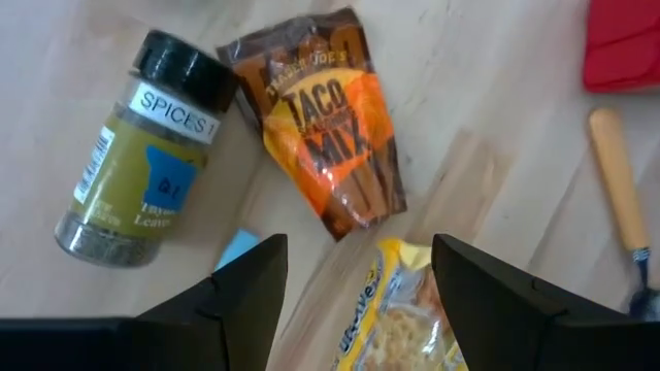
d(the yellow noodle packet at (397, 315), the point at (343, 208)) = 7 centimeters
the yellow noodle packet at (397, 315) distance from viewpoint = 18 centimeters
3D distance between the taco mix packet at (329, 122) and the spice jar at (138, 146) = 9 centimeters
measured distance the point at (95, 232) to the point at (17, 85) = 10 centimeters
the point at (623, 60) to the point at (335, 154) straight line = 17 centimeters
depth separation the spice jar at (138, 146) to the point at (335, 154) = 3 centimeters
straight-line distance the point at (99, 78) to the point at (494, 201) = 24 centimeters
